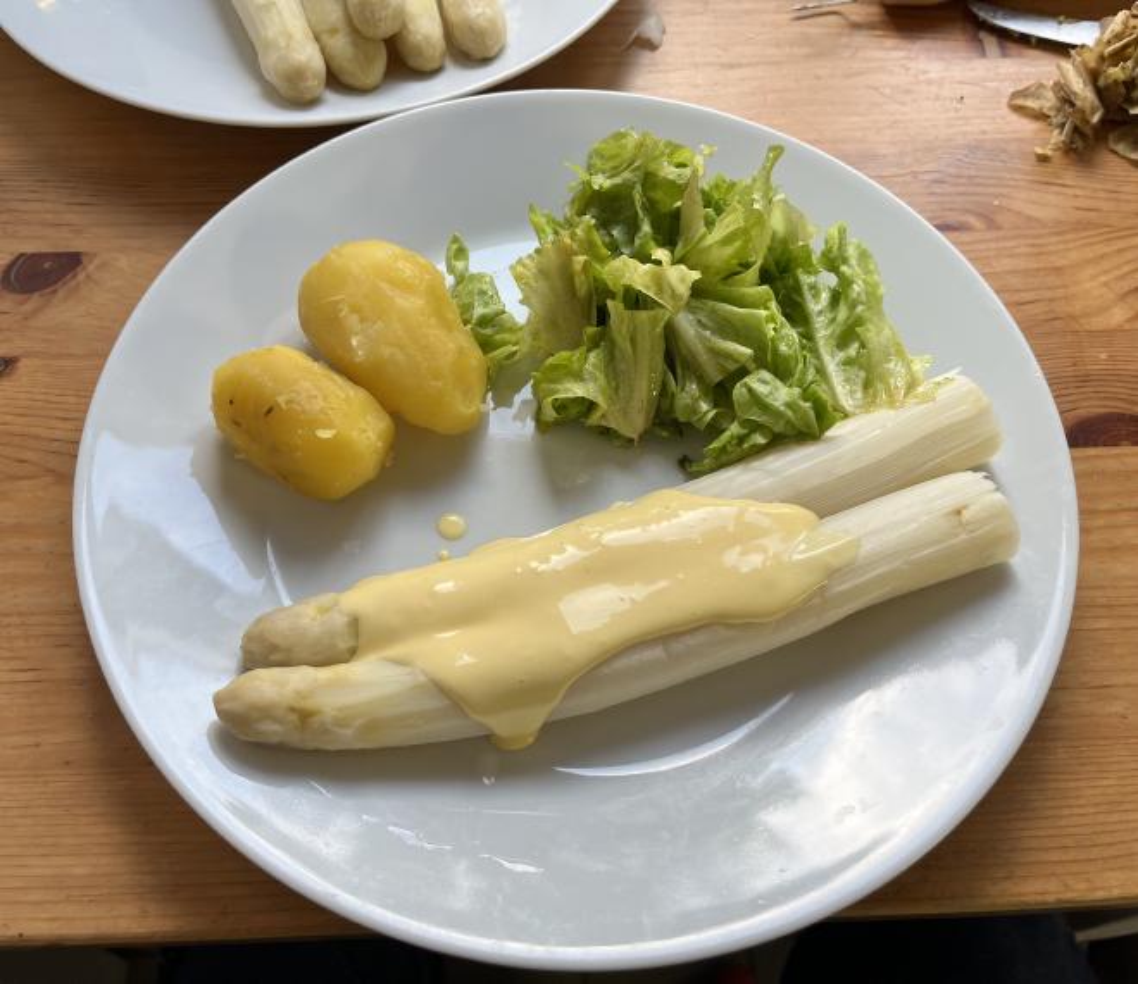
Out of the boiled potato at x=395, y=333 and the frisée lettuce, the one that is bigger in person is the frisée lettuce.
Lengthwise, the white asparagus spear at x=421, y=714 comes in at around 21.4 cm.
The span of the white ceramic plate at x=606, y=783 from edge to edge is 26.1 cm.
The picture puts the frisée lettuce at a depth of 47.4 cm.
For the boiled potato at x=395, y=333, the width is 3.8 cm.
